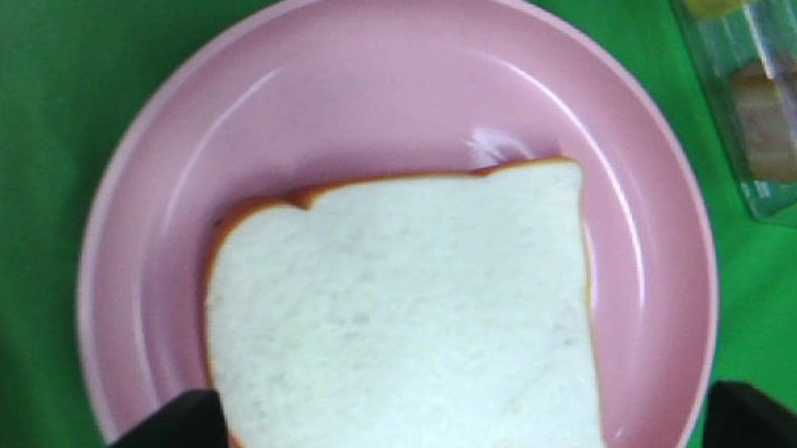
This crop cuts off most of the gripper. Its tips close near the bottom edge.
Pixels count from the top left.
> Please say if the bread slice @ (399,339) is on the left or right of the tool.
Left.
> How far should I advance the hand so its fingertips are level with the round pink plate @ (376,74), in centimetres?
Around 15.3 centimetres.
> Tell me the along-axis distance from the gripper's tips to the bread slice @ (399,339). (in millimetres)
Around 110 millimetres.
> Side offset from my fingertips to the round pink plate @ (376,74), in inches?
Left by 1.0 inches.
